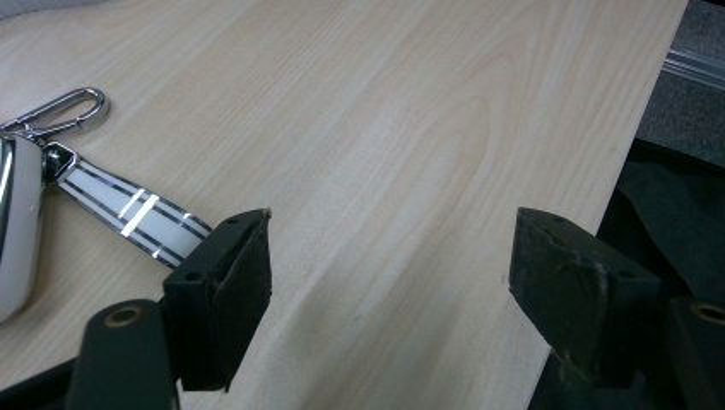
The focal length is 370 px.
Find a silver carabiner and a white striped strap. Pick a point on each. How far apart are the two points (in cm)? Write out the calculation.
Silver carabiner: pixel (26, 123), depth ≈ 16.1 cm
White striped strap: pixel (149, 221), depth ≈ 11.8 cm
Gap across the image ≈ 8.8 cm
Depth gap = 16.1 − 11.8 = 4.3 cm
Straight-line distance = √(gap across the image² + depth gap²) = √(8.8² + 4.3²) = 9.8 cm
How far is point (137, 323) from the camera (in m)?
0.061
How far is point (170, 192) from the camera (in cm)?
14.8
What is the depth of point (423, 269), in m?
0.132
